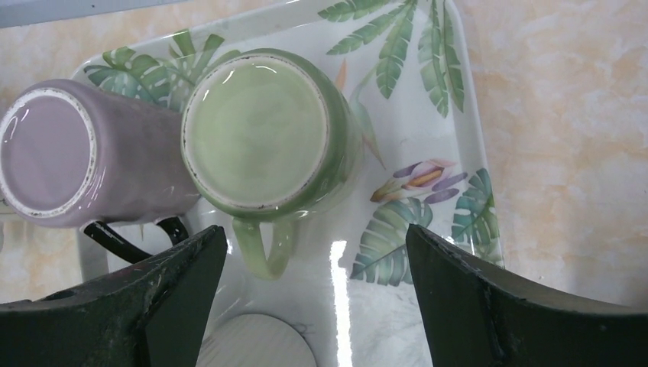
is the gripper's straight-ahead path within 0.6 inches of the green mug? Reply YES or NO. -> NO
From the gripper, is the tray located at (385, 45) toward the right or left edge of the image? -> right
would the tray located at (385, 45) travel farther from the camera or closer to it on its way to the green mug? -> closer
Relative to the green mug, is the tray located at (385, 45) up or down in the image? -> up
